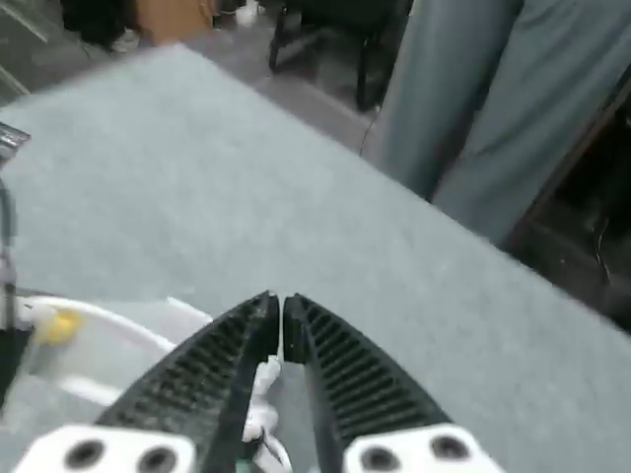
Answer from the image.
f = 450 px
Depth reading at point (76, 414) in cm?
36.7 centimetres
What is the distance between the camera and point (247, 152) in cm?
57.1 centimetres
Which of these is closer to the viewer: point (527, 420) or point (323, 165)?
point (527, 420)
Is point (495, 372) in front of point (19, 77), as seen from the camera? Answer yes or no.
yes
